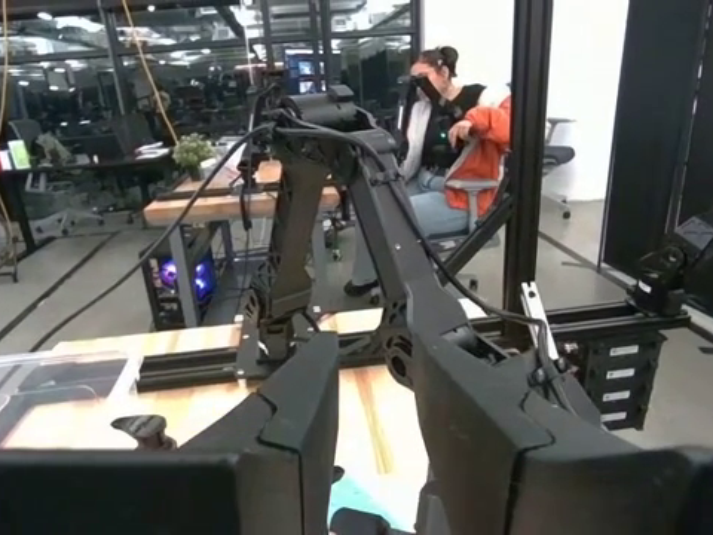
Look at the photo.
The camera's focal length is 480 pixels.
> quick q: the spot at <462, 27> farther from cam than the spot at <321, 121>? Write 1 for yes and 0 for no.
1
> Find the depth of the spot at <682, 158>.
2.33 m
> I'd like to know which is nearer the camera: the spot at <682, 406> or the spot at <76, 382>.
The spot at <76, 382>
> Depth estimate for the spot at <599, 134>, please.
3.53 m
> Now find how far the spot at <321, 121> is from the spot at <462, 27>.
3.61 m
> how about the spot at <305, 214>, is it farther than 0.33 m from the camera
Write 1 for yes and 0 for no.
1
